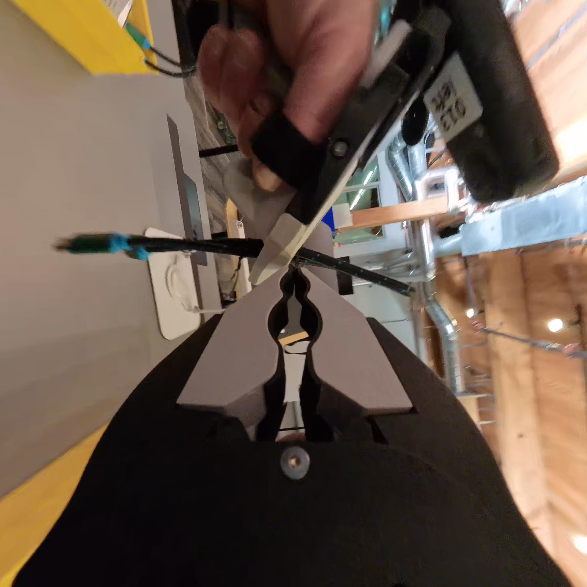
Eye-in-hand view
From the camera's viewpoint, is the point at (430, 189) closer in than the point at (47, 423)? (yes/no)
No
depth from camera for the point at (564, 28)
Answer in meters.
1.79 meters
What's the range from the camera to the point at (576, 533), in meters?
2.60 meters
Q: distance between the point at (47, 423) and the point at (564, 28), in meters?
3.40 meters
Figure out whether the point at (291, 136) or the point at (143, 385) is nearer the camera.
The point at (143, 385)
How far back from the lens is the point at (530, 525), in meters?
2.95 meters
